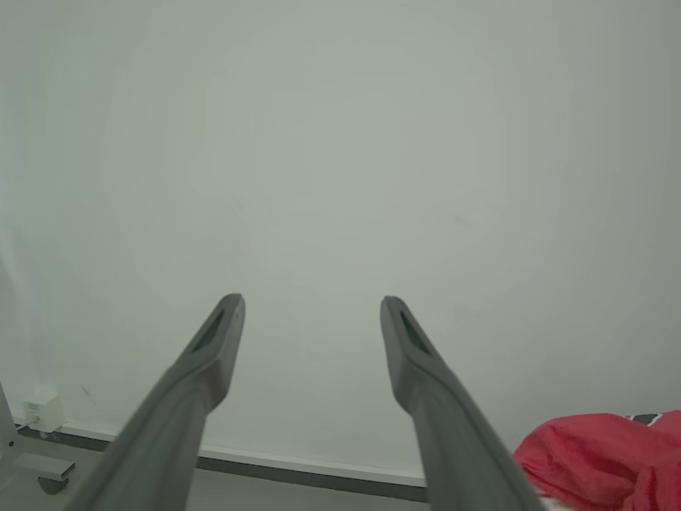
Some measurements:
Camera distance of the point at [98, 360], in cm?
78.7
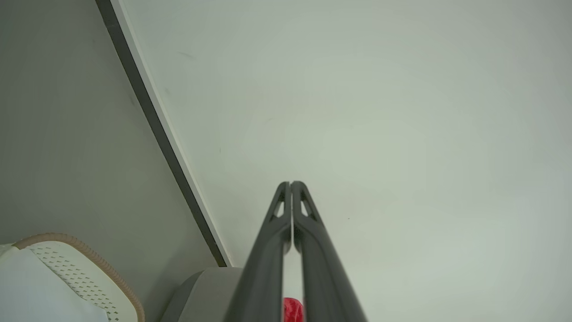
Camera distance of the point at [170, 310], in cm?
61.8
